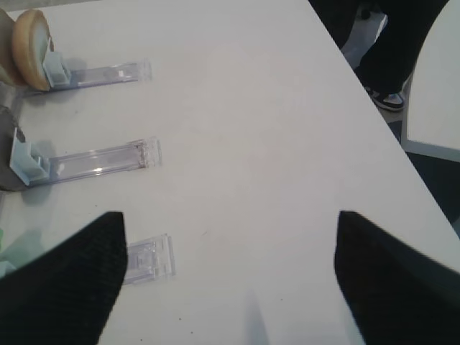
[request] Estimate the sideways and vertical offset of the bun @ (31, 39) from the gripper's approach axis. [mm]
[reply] 194 millimeters to the left / 52 millimeters up.
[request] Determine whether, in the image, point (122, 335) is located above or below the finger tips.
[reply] Below.
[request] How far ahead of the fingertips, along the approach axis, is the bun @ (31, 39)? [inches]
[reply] 10.3 inches.
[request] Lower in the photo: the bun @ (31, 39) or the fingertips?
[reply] The fingertips.
